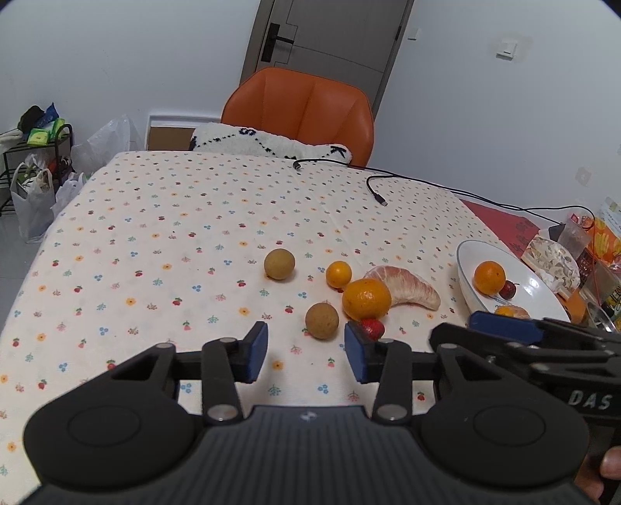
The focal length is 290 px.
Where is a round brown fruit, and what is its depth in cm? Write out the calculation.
Position in the image: (322, 316)
Opposite edges: (322, 302), (322, 339)
Apparent size = 339 - 302 = 37 px
True size ≈ 2.8 cm
Depth = focal length · true size / apparent size = 290 · 2.8 / 37 = 21.9 cm
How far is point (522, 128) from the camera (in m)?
0.790
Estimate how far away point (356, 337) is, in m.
0.125
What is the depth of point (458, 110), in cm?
108.4
